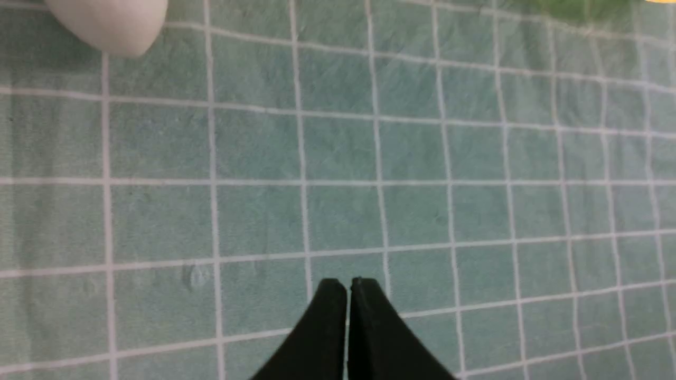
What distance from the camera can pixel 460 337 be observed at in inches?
11.30

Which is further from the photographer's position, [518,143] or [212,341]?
[518,143]

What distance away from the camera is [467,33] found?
31.2 cm

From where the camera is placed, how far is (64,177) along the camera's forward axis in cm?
21.1

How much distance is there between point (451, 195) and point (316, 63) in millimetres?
113

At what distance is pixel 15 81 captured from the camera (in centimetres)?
20.8

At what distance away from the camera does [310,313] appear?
0.095 m

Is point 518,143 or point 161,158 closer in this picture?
point 161,158

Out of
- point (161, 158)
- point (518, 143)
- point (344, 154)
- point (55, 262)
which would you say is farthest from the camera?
point (518, 143)

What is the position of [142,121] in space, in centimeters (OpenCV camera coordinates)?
(-9.4, -3.6, 22.7)

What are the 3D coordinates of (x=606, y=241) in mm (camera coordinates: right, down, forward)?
(190, 33, 342)

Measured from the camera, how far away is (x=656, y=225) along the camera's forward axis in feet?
1.200

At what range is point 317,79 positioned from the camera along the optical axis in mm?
266

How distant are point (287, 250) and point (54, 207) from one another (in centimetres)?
10.7

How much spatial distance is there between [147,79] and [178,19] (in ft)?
0.117

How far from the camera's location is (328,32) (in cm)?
27.2

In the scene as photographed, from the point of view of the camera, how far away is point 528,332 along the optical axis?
0.308 meters

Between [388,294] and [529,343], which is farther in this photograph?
[529,343]

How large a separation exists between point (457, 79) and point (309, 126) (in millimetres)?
108

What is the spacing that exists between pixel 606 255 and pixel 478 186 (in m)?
0.119

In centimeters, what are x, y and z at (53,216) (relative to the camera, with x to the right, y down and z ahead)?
(-12.5, 0.9, 20.9)

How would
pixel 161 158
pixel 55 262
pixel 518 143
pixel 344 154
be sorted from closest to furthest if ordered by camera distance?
1. pixel 55 262
2. pixel 161 158
3. pixel 344 154
4. pixel 518 143

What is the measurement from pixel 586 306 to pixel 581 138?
0.389 ft
